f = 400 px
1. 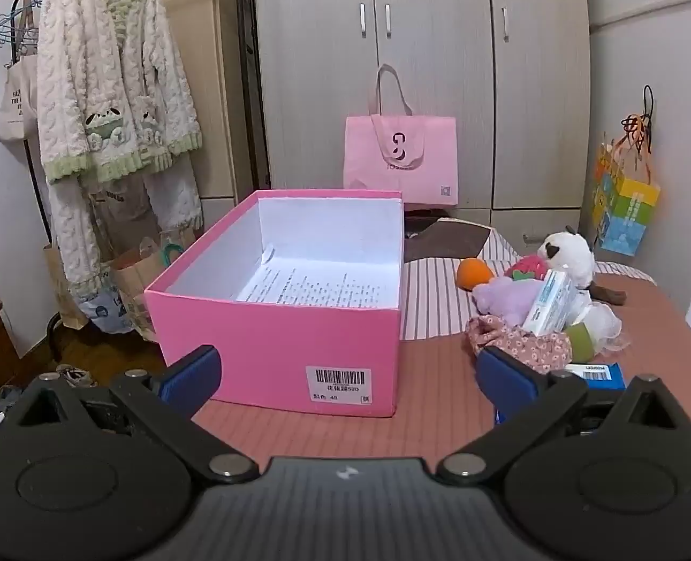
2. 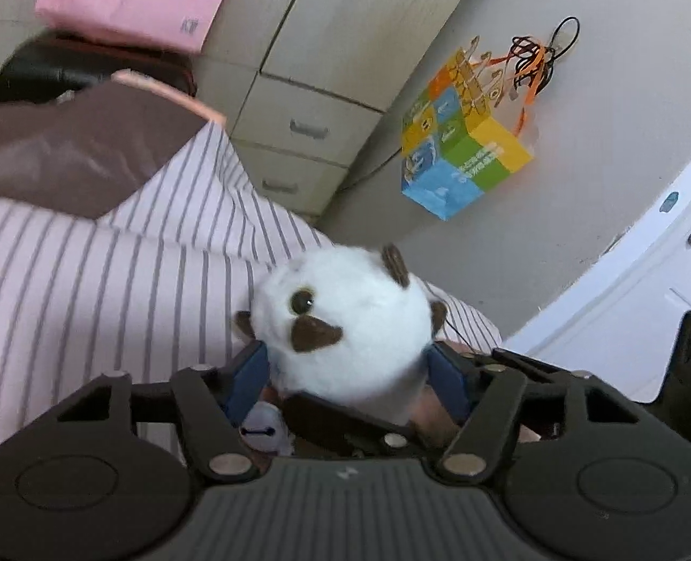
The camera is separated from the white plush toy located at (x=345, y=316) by 5.2 inches.
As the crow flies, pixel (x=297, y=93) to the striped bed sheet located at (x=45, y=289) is 32.4 inches.
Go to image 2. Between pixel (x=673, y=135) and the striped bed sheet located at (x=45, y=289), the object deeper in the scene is pixel (x=673, y=135).
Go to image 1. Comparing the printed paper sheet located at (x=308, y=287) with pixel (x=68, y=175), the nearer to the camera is the printed paper sheet located at (x=308, y=287).
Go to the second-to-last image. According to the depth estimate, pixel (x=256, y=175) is 53.5 inches from the camera.
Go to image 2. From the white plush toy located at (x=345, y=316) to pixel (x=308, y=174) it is 38.4 inches.
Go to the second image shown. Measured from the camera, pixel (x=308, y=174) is 41.6 inches away.
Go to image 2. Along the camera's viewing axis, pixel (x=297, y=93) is 33.0 inches out.
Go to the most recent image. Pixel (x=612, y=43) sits 17.1 inches from the camera.
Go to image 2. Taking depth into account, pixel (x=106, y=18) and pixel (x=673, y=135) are 32.8 inches apart.
